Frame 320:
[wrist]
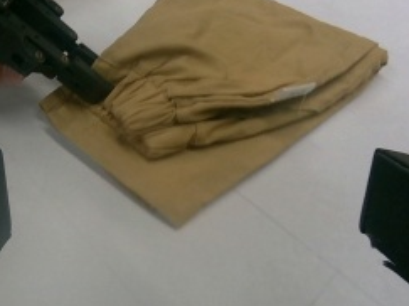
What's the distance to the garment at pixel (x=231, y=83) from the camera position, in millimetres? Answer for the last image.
256mm
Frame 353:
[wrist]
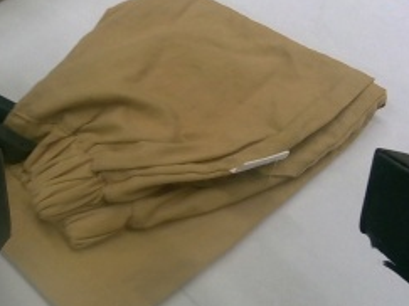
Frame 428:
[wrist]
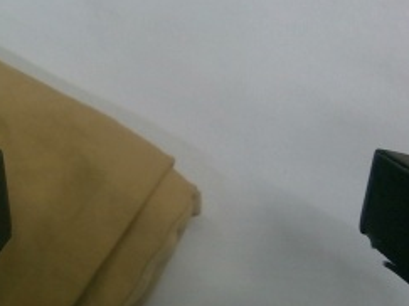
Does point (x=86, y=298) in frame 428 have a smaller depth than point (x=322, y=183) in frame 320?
yes
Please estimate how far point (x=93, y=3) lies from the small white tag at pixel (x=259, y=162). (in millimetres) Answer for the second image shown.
218mm
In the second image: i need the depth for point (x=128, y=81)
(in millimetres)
202mm
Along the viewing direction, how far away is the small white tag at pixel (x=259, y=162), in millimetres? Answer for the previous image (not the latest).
191mm
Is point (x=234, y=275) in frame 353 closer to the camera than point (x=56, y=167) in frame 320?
yes
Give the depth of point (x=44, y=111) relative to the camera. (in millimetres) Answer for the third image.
105mm
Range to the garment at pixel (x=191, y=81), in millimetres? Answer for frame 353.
226mm
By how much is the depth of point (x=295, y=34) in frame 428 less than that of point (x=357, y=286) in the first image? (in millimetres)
66mm
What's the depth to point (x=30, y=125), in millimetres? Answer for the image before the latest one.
193mm
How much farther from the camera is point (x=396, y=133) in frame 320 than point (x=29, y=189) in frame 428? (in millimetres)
181mm
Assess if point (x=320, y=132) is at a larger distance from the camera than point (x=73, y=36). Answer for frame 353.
no
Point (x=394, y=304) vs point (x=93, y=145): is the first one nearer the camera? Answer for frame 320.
yes
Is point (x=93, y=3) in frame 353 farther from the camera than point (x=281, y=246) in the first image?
yes
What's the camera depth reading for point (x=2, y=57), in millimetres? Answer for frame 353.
268mm
